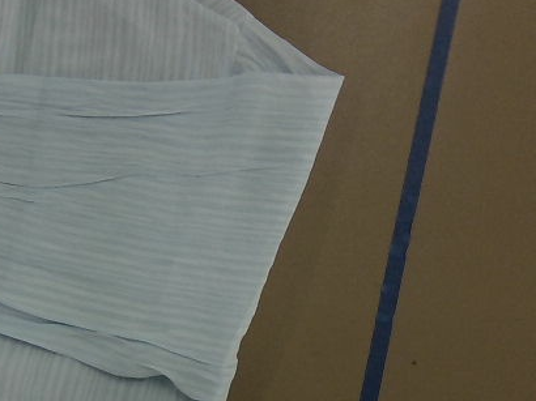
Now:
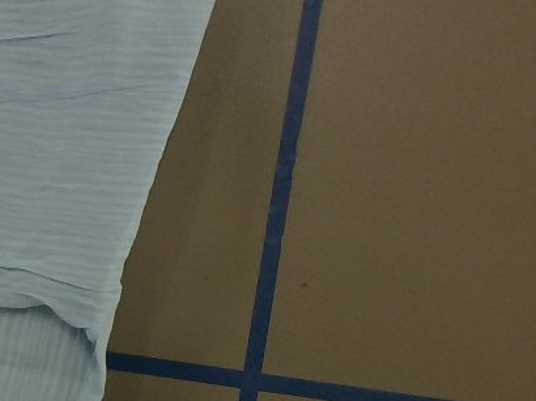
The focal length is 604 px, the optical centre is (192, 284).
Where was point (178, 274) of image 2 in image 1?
[290, 349]
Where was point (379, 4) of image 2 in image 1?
[497, 91]
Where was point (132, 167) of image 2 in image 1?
[255, 246]
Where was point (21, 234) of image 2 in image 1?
[142, 306]
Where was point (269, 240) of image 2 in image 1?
[381, 319]
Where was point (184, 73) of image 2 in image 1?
[309, 157]
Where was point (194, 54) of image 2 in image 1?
[318, 138]
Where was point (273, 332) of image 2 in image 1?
out of view
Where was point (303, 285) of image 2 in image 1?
[413, 363]
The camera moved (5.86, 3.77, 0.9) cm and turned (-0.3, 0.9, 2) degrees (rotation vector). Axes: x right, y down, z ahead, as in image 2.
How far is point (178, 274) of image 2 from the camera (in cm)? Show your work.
In image 1: (290, 349)
Lens distortion: small
Corrected for the turn = (290, 349) rotated by (0.3, -0.9, -2) degrees = (282, 342)
Disparity in x = 282 - 178 = 104 px
Pixels from centre = 282 - 192 = 90 px
Depth = (focal length × move right - pixels from centre × move ahead) / disparity = (604 × 5.86 - 90 × 0.9) / 104 = (3539.44 - 81) / 104 = 3458.44 / 104 = 33.3 cm
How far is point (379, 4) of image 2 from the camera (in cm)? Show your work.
In image 1: (497, 91)
Lens distortion: small
Corrected for the turn = (497, 91) rotated by (0.3, -0.9, -2) degrees = (479, 79)
Disparity in x = 479 - 379 = 100 px
Pixels from centre = 479 - 192 = 287 px
Depth = (focal length × move right - pixels from centre × move ahead) / disparity = (604 × 5.86 - 287 × 0.9) / 100 = (3539.44 - 258.3) / 100 = 3281.14 / 100 = 32.8 cm
